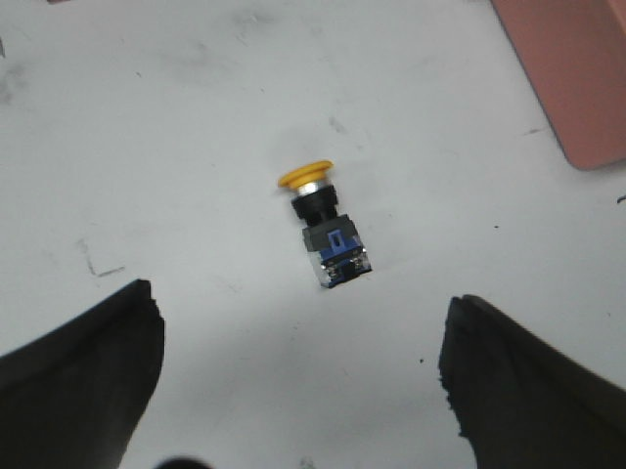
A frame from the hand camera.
Input: Distance of point 565,134 relative to point 602,258? [centimeters]
Output: 9.1 cm
Input: From the camera, how far is point 349,366? [centimeters]
Output: 30.7 cm
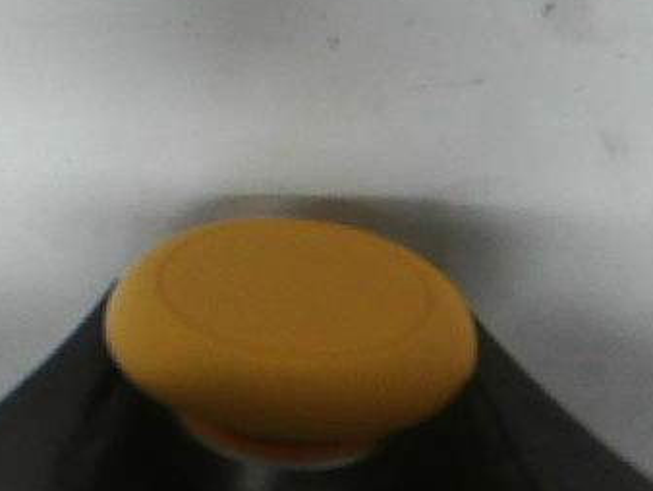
Input: Distance of point 80,306 relative to point 368,55? [centimeters]
Output: 4.9 cm
Input: From the camera, how far is point 538,33? [centimeters]
Output: 11.6 cm
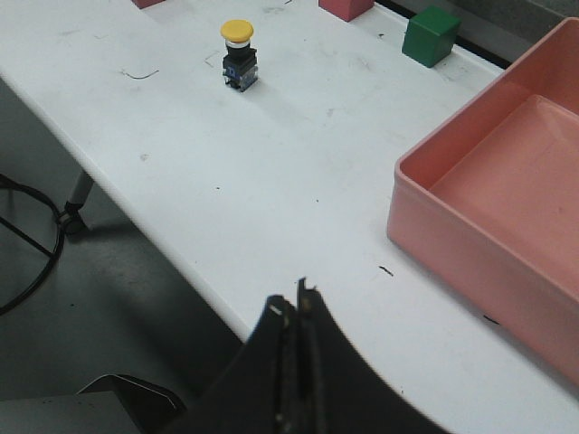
Input: Distance of point 112,354 relative to point 480,290? [centimeters]
Output: 95.0 cm
Input: From the camera, how far is point 344,373? [centimeters]
Output: 7.6 cm
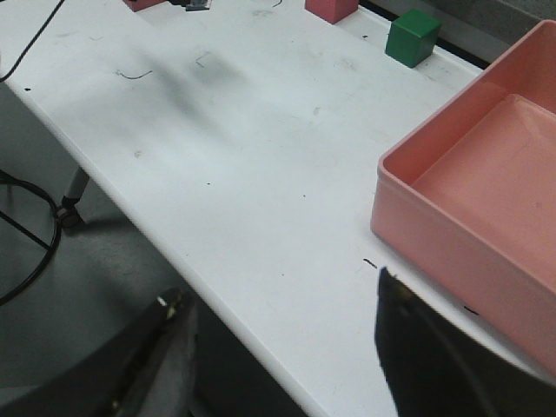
Input: Distance of point 151,71 relative to point 321,172? [centimeters]
Output: 27.8 cm
Input: From the camera, how far is point 367,144? [centimeters]
Output: 51.3 cm
